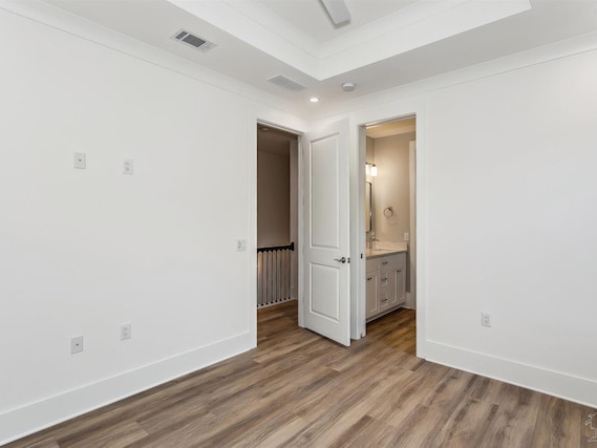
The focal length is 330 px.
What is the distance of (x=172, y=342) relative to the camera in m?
2.73

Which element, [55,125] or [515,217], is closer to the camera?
[55,125]

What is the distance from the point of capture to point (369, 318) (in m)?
4.14

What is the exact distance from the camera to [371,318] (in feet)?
13.9

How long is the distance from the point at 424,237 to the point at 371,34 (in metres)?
1.83

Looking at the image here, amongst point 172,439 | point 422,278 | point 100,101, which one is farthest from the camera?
point 422,278

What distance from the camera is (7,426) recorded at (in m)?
1.97

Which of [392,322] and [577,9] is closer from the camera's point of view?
[577,9]

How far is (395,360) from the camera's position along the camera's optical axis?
3035 millimetres

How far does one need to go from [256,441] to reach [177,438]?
18.7 inches

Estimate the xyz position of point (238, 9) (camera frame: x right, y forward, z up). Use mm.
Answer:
(-429, 2408, 1549)

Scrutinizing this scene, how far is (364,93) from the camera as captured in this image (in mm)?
3400

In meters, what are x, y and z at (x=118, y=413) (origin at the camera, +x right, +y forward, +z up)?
(-1.20, 2.24, -1.27)

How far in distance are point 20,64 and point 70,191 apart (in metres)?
0.79

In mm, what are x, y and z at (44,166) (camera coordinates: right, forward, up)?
(-1582, 2116, 360)

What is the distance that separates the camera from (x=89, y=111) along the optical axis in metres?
2.30

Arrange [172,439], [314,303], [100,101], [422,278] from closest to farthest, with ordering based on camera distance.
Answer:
[172,439] < [100,101] < [422,278] < [314,303]

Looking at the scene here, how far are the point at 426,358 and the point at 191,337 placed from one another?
213 centimetres

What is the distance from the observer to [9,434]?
198 cm

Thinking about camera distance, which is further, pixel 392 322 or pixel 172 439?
pixel 392 322

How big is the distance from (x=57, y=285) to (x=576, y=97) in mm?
3782

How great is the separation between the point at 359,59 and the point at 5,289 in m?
2.98

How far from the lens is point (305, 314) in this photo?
3.95 metres
